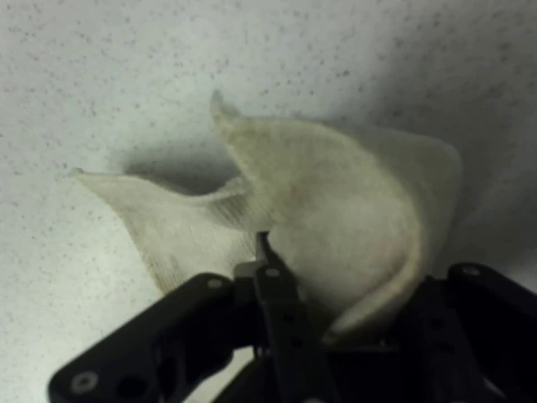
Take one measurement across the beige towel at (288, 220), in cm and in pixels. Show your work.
Physical span ≈ 14.5 cm
Edge pixels: (79, 177), (437, 252)
Apparent span = √((437 − 79)² + (252 − 177)²) = 366 px
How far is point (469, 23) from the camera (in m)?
0.138
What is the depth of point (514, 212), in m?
0.152
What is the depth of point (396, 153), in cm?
12.9
